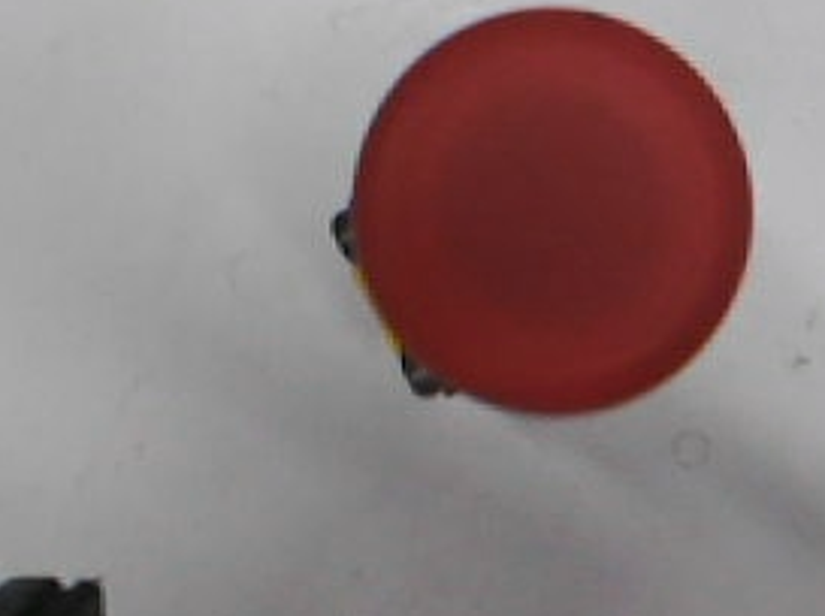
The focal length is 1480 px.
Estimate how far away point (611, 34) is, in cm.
14.2
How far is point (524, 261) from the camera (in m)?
0.141
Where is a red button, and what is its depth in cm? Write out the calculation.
Location: (548, 197)
Edge pixels: (553, 10), (553, 412)
Span in the image = 412 - 10 = 402 px
Actual span ≈ 3.9 cm
Depth = focal length * actual span / span in the image = 1480 * 3.9 / 402 = 14.4 cm
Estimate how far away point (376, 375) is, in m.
0.215
